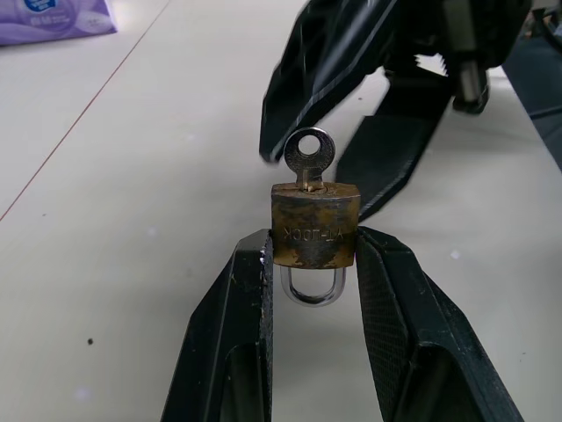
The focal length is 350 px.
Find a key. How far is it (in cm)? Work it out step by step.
Pixel: (308, 156)
Edge pixels: (297, 174), (321, 129)
Size in the image = √((321 - 297)² + (174 - 129)²) = 51 px
Physical size ≈ 1.4 cm
Distance = focal length · physical size / size in the image = 350 · 1.4 / 51 = 9.6 cm
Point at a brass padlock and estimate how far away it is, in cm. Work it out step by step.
Pixel: (314, 223)
Edge pixels: (271, 217), (357, 217)
Size in the image = 357 - 271 = 86 px
Physical size ≈ 2.4 cm
Distance = focal length · physical size / size in the image = 350 · 2.4 / 86 = 9.8 cm
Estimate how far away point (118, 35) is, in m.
0.37
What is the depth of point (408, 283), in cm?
6.8
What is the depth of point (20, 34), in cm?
33.4
